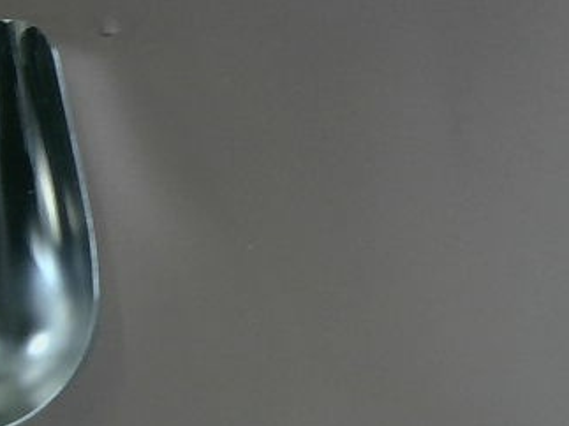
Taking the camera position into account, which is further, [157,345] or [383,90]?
[157,345]

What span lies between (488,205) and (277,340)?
9.7 cm

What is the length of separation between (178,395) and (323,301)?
0.070 m

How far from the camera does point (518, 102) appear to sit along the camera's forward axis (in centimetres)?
29.7

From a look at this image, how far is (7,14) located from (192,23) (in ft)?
0.233

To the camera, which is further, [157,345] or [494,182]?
[157,345]

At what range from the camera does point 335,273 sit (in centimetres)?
31.4

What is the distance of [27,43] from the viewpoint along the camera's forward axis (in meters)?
0.317

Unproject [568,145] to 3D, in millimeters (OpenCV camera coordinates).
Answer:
(106, -25, 296)

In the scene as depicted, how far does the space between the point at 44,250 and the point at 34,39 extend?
81 mm

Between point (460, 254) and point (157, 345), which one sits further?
point (157, 345)

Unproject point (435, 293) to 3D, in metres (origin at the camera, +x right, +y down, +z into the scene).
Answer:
(0.058, 0.031, 0.310)

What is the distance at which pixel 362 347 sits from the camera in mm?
317

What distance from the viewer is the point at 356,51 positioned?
0.302 metres

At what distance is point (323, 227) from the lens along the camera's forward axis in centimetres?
31.3

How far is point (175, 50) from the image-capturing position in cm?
31.1

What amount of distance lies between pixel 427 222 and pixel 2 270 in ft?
0.547

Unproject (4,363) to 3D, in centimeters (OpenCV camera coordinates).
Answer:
(-11.1, 6.0, 33.5)

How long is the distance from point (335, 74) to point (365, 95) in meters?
0.014

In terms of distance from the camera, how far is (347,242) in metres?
0.312

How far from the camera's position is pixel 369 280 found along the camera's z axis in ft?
1.027
